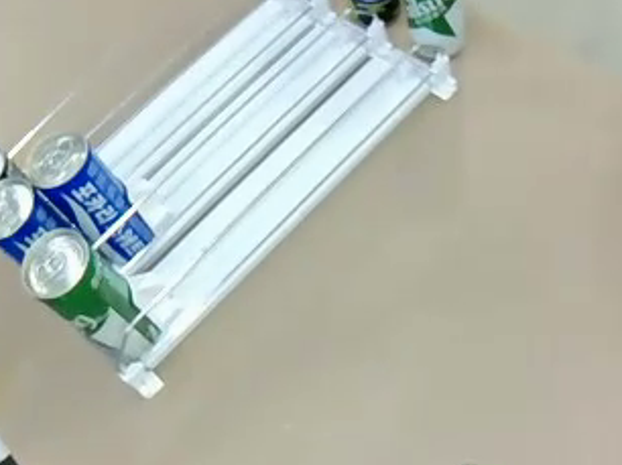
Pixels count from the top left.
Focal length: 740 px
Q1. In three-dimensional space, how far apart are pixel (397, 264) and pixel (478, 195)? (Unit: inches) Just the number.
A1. 3.5

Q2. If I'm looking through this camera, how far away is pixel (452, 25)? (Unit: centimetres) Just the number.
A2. 62.6

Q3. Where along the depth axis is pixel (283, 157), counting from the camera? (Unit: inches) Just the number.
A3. 25.3

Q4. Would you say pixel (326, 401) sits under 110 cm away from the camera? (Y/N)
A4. Y.

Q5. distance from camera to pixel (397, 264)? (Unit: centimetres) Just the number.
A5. 58.2

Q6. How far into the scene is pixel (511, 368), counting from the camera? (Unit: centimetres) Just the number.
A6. 52.3

